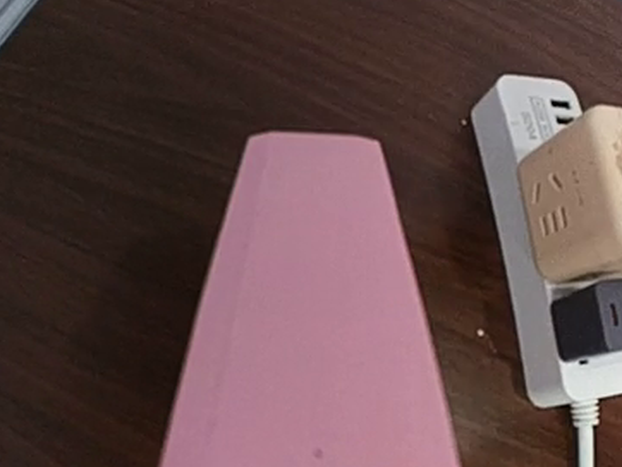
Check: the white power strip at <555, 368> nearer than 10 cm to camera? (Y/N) N
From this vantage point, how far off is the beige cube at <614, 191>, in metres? 0.183 m
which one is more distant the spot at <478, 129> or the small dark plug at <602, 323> the spot at <478, 129>
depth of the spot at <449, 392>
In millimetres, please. 242 mm
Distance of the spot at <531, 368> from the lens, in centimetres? 24.4 cm
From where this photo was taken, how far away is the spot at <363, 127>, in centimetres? 27.9 cm
